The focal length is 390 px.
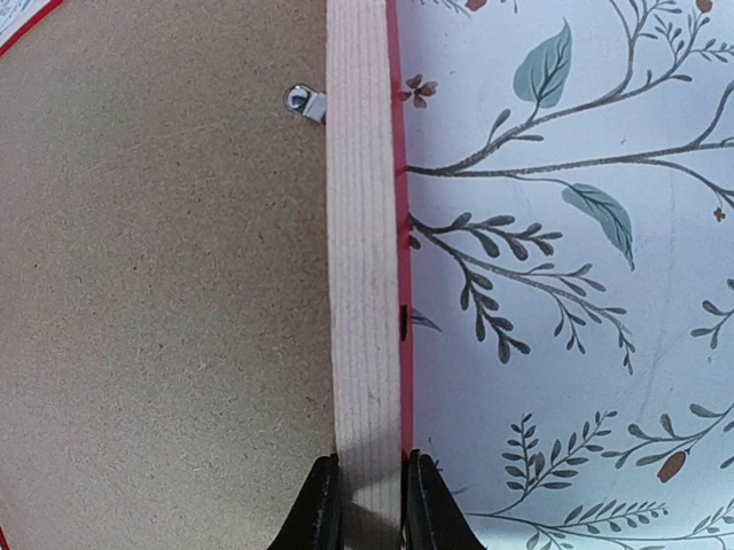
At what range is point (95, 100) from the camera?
12.8 centimetres

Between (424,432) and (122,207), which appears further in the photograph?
(122,207)

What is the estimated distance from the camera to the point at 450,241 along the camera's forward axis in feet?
0.328

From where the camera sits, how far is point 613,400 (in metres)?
0.088

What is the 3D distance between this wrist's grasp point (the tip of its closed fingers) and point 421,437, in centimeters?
1.7

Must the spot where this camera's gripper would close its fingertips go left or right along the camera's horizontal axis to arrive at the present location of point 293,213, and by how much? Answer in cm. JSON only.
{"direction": "left", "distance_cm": 2.2}

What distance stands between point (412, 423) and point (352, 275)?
0.045 metres

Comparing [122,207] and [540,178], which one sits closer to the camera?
[540,178]

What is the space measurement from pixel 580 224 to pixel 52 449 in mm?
239

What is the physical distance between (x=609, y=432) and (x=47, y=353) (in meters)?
0.218

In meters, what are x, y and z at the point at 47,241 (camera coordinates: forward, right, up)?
(0.133, -0.144, 0.014)

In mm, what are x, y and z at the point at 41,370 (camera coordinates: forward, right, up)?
(135, -154, -46)

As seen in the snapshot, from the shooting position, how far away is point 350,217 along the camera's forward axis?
0.087 metres

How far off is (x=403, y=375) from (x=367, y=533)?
44mm

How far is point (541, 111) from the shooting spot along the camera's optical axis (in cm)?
9.3

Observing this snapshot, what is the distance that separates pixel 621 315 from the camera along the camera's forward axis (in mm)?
88

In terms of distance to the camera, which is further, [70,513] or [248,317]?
[70,513]

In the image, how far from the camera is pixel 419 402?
0.102m

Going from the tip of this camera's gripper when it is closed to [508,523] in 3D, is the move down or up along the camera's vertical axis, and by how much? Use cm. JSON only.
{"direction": "down", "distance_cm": 2.1}

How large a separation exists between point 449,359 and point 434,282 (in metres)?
0.021

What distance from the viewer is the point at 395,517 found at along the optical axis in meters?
0.064

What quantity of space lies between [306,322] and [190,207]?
0.176 ft

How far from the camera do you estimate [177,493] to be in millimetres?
120

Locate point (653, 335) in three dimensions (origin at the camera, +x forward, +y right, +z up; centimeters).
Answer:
(8.5, 7.6, -1.7)

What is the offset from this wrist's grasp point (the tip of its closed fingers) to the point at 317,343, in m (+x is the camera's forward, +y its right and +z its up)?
(0.012, -0.016, 0.033)
